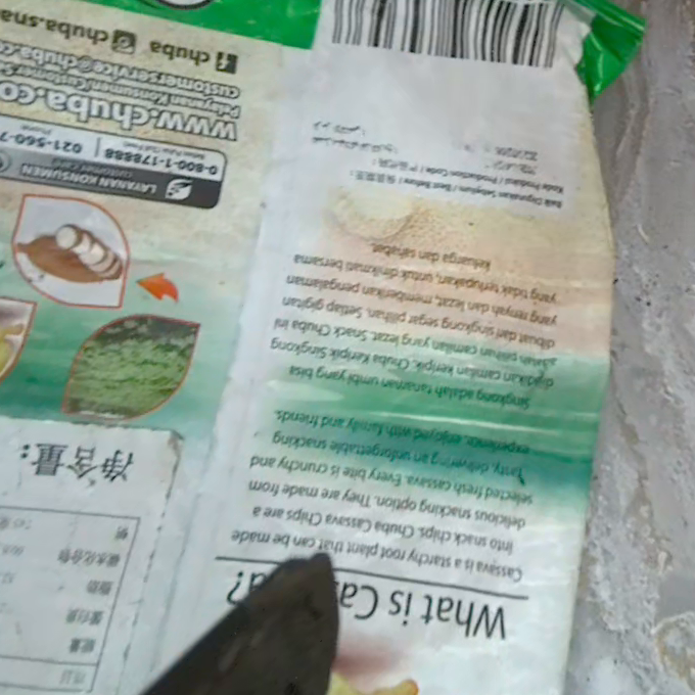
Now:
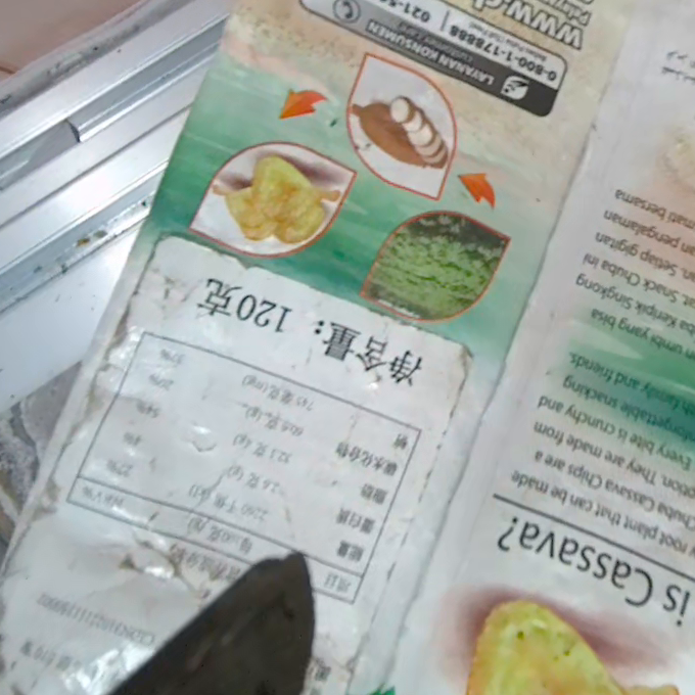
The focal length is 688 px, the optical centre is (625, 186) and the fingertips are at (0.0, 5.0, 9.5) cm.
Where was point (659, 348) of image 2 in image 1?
[357, 384]
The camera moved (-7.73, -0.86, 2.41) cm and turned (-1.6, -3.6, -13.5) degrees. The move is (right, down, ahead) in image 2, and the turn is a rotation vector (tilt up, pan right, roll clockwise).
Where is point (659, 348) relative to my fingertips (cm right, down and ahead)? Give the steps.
In image 1: (357, 384)
Lens distortion: small
Corrected for the turn = (357, 384) rotated by (1.6, 3.6, 13.5) degrees = (372, 298)
Disparity in x = 372 - 659 = -287 px
Pixels from centre = 372 - 625 = -253 px
Depth = (focal length * move right - pixels from centre * move ahead) / disparity = (688 * (-7.73) - (-253) * 2.41) / (-287) = (-5318.24 - (-609.73)) / (-287) = -4708.51 / (-287) = 16.4 cm
Right of the camera: about 0.8 cm
Down from the camera: about 3.6 cm
Offset = (right, down, depth) - fingertips = (0.8, 3.6, 16.4) - (0.0, 5.0, 9.5) = (0.8, -1.4, 6.9) cm
Would the fingertips close on that exact spot? no
